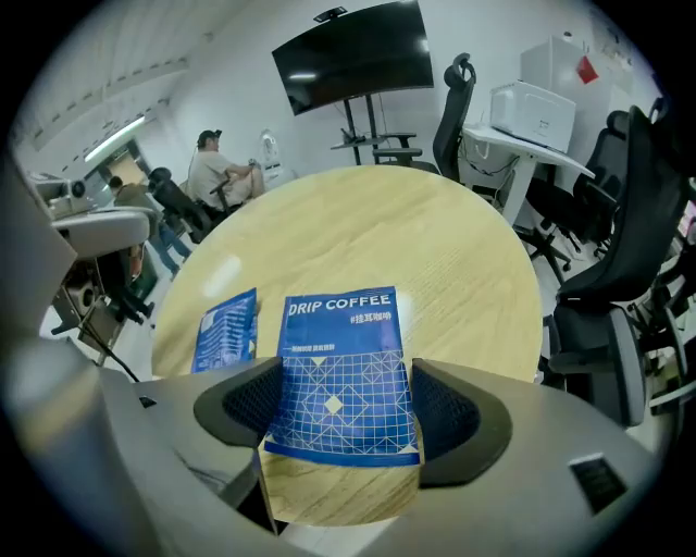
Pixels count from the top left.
[request] depth check: point (430, 378) beyond point (472, 172)?
[reply] no
[request] Tell me: point (426, 267) or point (211, 291), which is nearer the camera? Answer in a sentence.
[reply] The closer one is point (426, 267).
[request] Is it the spot at pixel (352, 144) or point (450, 176) that's closer to the camera? Tell me briefly.
[reply] Closer: point (450, 176)
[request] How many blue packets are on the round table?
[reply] Two packets
[request] I want to know how far the spot at pixel (352, 144) is from point (426, 267). Tell me briefly.
[reply] About 185.0cm, straight-line.
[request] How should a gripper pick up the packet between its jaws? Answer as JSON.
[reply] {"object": "blue packet", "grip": "gentle pinch on both sides", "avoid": "squeezing hard or tearing it"}
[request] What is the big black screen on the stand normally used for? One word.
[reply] Viewing
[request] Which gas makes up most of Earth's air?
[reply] Nitrogen gas
